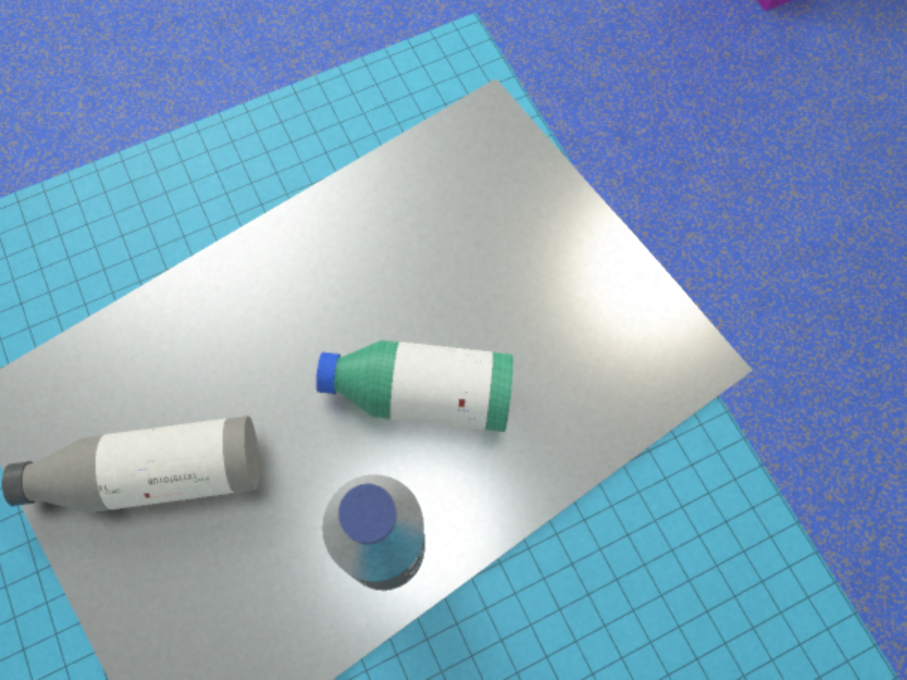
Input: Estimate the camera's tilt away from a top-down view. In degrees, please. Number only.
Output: 20
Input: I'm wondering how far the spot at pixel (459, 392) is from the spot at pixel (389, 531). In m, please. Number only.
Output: 0.165
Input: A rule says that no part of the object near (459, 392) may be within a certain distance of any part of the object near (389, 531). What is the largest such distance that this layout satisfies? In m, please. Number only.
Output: 0.058
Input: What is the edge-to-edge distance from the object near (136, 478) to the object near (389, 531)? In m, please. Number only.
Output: 0.068
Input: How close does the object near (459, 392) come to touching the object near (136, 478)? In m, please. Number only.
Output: 0.051
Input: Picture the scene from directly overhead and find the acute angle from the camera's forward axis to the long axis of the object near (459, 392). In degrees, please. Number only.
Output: 88
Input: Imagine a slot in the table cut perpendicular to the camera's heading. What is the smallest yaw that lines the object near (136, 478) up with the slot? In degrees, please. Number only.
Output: 8
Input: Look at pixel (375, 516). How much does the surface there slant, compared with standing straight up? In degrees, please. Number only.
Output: 90
